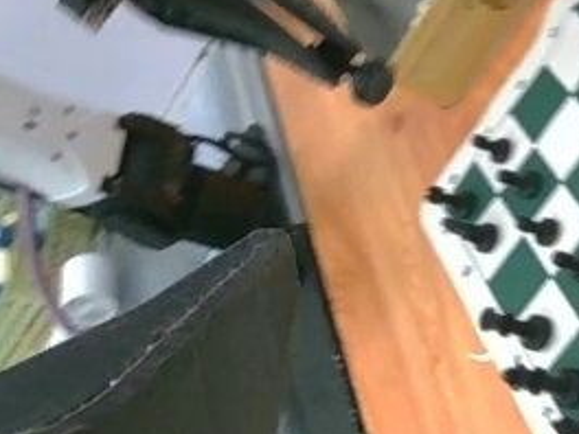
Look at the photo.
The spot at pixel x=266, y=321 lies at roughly 5.2 inches from the camera.
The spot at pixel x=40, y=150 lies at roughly 26.2 inches from the camera.
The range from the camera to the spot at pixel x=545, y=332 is 18.6 inches.
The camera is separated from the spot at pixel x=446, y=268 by 22.2 inches.
